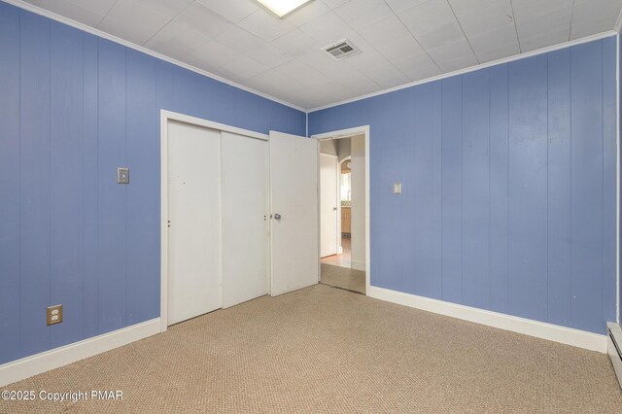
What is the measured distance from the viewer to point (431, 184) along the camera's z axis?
3150 mm

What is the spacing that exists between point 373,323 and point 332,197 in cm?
355

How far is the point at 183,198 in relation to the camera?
285cm

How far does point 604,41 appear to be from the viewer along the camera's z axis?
7.48 feet

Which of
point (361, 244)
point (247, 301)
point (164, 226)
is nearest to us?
point (164, 226)

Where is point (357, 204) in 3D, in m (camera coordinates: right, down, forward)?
(0.81, -0.04, 5.09)

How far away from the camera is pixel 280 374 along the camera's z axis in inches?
77.9

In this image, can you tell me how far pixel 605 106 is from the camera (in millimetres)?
2283

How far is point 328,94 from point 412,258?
87.6 inches

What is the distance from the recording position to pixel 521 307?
2.63 meters

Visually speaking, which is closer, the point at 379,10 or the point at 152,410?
the point at 152,410

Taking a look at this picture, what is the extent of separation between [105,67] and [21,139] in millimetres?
806

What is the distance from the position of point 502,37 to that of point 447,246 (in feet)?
6.32

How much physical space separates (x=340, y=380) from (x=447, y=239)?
187cm

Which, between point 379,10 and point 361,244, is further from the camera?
point 361,244

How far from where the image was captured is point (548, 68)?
2498 mm

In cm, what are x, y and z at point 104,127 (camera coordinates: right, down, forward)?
(-164, -63, 229)

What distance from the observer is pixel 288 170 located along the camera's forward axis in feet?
12.3

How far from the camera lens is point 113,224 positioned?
235 centimetres

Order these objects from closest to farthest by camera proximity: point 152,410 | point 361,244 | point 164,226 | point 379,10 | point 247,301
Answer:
point 152,410 → point 379,10 → point 164,226 → point 247,301 → point 361,244

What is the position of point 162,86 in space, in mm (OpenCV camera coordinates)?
(-1354, -1106, 2639)

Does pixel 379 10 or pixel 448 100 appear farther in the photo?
pixel 448 100

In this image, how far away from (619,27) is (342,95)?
7.91 feet
